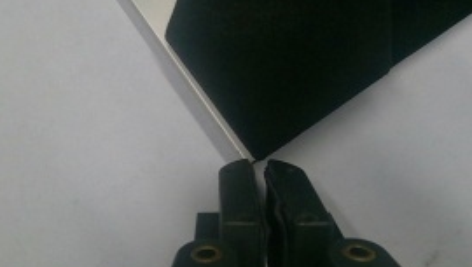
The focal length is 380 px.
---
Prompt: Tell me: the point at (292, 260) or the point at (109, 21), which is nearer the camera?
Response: The point at (292, 260)

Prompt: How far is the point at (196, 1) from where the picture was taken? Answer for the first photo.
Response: Approx. 4.8 in

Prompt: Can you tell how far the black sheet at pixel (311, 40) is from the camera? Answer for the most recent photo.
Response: Approx. 4.6 in

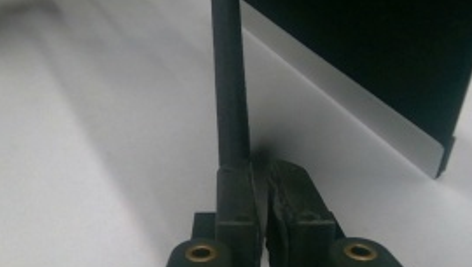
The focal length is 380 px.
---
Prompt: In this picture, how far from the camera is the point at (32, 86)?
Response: Approx. 9.1 in

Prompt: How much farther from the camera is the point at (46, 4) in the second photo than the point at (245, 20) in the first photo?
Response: 6.7 in

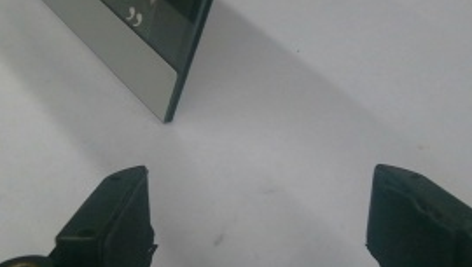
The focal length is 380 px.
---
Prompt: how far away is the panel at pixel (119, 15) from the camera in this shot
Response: Approx. 7.0 in

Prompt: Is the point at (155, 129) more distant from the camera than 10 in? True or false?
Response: False

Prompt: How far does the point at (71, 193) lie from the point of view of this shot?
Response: Approx. 5.9 in

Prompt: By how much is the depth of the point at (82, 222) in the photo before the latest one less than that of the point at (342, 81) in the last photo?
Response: 2.7 in

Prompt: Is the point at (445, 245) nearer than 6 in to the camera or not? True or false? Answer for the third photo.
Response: True

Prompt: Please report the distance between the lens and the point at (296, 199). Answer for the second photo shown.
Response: Approx. 3.2 in

